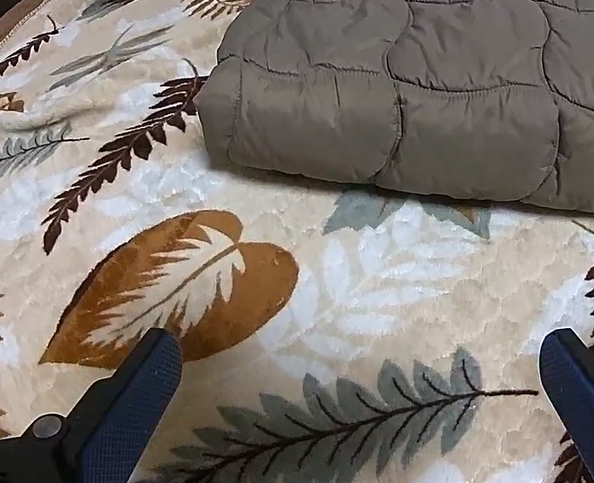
[request] Please report the distance between the lens and the point at 462,8. A rough figure will do. Don't use digits.
[reply] Two hundred forty-seven millimetres.
[request] Of the two, the point at 229,422 and the point at 394,257, which is closest to the camera?
[reply] The point at 229,422.
[request] What is the distance between the camera and the point at 332,128? A rough figure will do. Don't use digits.
[reply] Two hundred forty-four millimetres.
[request] closest to cam between the point at 283,66 and the point at 242,15?
[reply] The point at 283,66.
[request] how about the point at 501,428, is it farther than 300 millimetres from the camera
True or false?
[reply] False.
